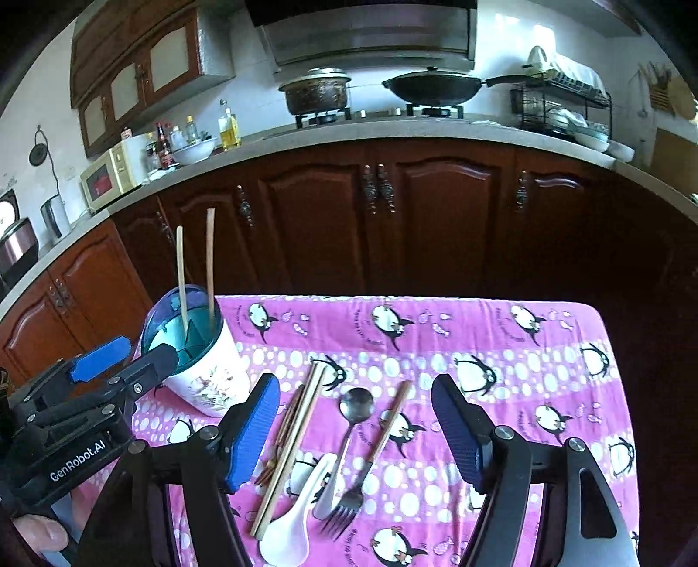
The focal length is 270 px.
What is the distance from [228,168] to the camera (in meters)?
0.68

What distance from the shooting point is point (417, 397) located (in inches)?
11.84

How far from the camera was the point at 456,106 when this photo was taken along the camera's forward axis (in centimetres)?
68.4

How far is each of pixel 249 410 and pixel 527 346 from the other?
0.34 meters

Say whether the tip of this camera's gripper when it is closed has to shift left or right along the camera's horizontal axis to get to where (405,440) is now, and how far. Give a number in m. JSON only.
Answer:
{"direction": "right", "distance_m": 0.057}

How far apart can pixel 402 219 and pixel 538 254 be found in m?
0.47

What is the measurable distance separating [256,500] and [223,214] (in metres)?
0.83

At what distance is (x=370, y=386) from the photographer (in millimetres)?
322

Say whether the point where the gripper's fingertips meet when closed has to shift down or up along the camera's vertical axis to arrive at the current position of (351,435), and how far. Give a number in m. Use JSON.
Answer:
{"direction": "down", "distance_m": 0.103}

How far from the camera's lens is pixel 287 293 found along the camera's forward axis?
97.7 centimetres

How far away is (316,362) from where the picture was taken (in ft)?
1.16

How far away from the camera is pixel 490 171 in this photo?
59.0 centimetres

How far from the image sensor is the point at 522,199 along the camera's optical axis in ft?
2.02

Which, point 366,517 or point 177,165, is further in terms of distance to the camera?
point 177,165

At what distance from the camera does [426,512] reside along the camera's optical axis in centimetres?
19.6

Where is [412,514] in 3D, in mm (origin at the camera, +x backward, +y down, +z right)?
(-197, 195, 58)

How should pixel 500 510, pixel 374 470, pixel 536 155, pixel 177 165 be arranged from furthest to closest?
pixel 177 165 > pixel 536 155 > pixel 374 470 > pixel 500 510

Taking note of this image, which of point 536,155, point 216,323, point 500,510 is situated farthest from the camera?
point 536,155

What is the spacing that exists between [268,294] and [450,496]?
0.92 metres

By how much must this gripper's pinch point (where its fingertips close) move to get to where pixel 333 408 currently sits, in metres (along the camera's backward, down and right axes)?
(-0.176, 0.080, -0.022)

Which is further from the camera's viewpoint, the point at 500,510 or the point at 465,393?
the point at 465,393

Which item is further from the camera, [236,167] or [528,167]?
[236,167]

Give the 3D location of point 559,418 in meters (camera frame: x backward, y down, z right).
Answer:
(-0.230, 0.130, 0.247)

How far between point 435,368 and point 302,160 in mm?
637

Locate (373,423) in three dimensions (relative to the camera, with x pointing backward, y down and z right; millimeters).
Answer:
(-285, 128, 25)

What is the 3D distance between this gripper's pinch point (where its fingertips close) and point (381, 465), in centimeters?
17.1

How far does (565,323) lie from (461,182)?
0.50m
